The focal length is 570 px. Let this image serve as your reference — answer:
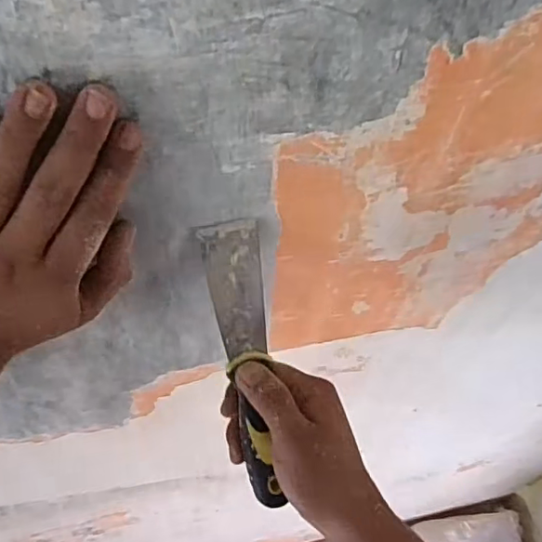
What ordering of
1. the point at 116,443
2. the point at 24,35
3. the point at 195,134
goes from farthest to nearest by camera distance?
the point at 116,443 → the point at 195,134 → the point at 24,35

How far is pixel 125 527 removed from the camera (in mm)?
845

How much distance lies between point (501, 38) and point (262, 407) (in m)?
0.235

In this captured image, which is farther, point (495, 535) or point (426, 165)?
point (495, 535)

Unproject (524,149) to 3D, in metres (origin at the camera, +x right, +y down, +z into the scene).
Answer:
(0.155, -0.071, 0.375)

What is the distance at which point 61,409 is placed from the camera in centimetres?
48.4

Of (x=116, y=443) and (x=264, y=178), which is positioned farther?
(x=116, y=443)

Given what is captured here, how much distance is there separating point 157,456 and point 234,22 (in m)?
0.614

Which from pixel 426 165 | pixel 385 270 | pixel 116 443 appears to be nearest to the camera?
pixel 426 165

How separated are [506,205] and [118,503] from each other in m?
0.630

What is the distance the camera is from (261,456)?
369 mm

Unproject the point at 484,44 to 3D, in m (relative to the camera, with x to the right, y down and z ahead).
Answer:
(0.103, -0.107, 0.305)

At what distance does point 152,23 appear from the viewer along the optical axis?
0.819ft

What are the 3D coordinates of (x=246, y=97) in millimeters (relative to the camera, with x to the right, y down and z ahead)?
(-12, -81, 290)

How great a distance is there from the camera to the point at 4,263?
272mm

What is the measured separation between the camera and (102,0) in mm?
237

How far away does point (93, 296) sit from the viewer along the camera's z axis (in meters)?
0.327

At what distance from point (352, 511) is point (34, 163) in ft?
0.897

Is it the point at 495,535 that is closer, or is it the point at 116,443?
the point at 116,443

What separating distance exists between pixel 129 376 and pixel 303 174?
0.784ft

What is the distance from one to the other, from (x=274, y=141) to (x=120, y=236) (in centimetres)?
10.0

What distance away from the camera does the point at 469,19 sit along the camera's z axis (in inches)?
11.48

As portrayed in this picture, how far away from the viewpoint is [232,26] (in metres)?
0.260
